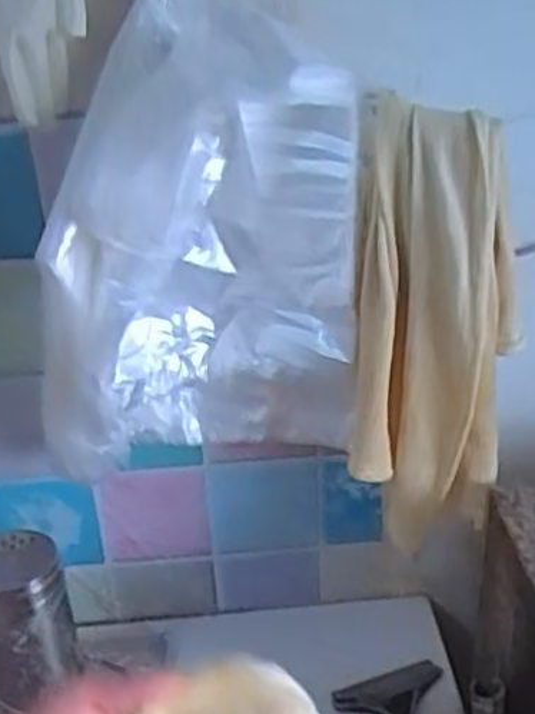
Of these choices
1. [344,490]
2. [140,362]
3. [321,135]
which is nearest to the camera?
[321,135]

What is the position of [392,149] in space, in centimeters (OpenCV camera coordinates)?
(8.6, -14.2, 65.0)

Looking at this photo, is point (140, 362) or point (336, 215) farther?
point (140, 362)

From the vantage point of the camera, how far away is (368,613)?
2.941 ft

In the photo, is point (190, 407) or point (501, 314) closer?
point (501, 314)

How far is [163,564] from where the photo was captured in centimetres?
86.6

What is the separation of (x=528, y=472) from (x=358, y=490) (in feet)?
0.549

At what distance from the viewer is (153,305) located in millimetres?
708

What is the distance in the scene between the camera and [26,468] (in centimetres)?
80.6

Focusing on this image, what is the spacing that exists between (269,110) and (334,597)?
0.495 m

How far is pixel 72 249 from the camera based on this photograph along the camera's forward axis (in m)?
0.628

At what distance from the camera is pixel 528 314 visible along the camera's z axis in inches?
30.60

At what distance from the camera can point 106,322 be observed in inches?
24.81

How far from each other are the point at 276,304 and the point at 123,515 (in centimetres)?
27.3

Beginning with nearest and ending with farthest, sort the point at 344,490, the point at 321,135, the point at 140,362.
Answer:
the point at 321,135
the point at 140,362
the point at 344,490

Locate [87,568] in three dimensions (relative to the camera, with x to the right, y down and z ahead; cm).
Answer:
(-17.0, 20.0, 85.7)

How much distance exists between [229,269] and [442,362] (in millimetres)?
179

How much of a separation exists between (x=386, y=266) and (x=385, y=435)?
0.127m

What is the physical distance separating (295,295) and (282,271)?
0.81 inches

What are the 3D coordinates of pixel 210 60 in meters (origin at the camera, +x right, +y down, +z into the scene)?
(-0.037, -0.192, 0.616)

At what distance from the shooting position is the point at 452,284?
64.7cm

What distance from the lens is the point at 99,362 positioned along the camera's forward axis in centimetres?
63.1

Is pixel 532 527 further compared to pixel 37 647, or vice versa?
pixel 37 647
